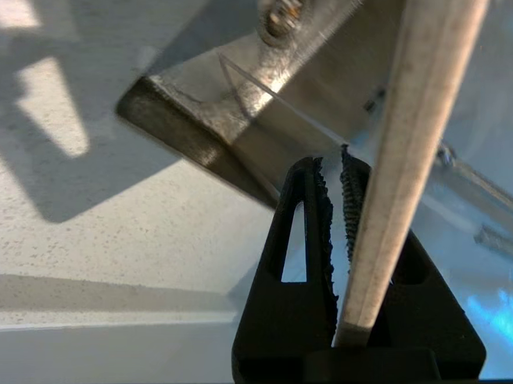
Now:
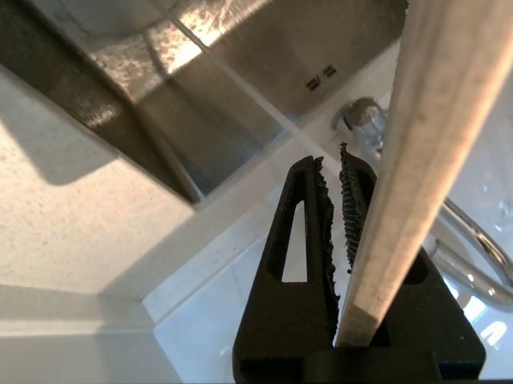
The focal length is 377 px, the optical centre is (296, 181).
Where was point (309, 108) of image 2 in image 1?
[368, 127]
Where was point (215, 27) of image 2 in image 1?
[284, 74]
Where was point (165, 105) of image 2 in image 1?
[253, 141]
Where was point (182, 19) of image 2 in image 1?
[258, 76]
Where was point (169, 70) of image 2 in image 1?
[253, 114]
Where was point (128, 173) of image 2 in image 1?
[248, 203]
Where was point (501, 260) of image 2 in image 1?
out of view
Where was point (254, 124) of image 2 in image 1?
[325, 147]
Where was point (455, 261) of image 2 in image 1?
[500, 240]
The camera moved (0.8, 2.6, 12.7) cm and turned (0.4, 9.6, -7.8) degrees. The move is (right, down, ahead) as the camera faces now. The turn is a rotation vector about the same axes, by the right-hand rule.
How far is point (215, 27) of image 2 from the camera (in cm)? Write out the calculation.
In image 1: (284, 74)
Lens distortion: small
Corrected for the turn = (284, 74) rotated by (-0.4, -9.6, 7.8) degrees = (235, 70)
Parallax in y = 70 − 27 = 43 px
Pixels from centre = 70 − 181 = -111 px
Depth = (focal length × move down − pixels from centre × move ahead) / parallax = (377 × 2.6 − (-111) × 12.7) / 43 = (980.2 − (-1409.7)) / 43 = 2389.9 / 43 = 55.6 cm
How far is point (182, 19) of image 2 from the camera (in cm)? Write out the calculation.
In image 1: (258, 76)
Lens distortion: small
Corrected for the turn = (258, 76) rotated by (-0.4, -9.6, 7.8) degrees = (208, 67)
Parallax in y = 67 − 19 = 48 px
Pixels from centre = 67 − 181 = -114 px
Depth = (focal length × move down − pixels from centre × move ahead) / parallax = (377 × 2.6 − (-114) × 12.7) / 48 = (980.2 − (-1447.8)) / 48 = 2428 / 48 = 50.6 cm
